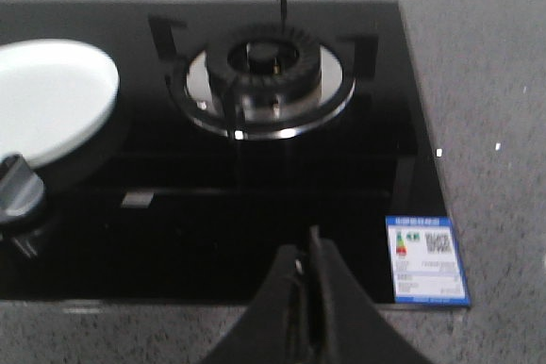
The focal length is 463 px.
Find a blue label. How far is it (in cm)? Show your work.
Location: (426, 260)
Endpoints: (390, 265), (459, 258)
Span in the image = √((459 − 390)² + (265 − 258)²) = 69 px
Actual span ≈ 4.7 cm
Distance = focal length × actual span ÷ span in the image = 463 × 4.7 ÷ 69 = 31.5 cm
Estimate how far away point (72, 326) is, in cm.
29.5
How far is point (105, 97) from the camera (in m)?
0.427
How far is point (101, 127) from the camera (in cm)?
41.6
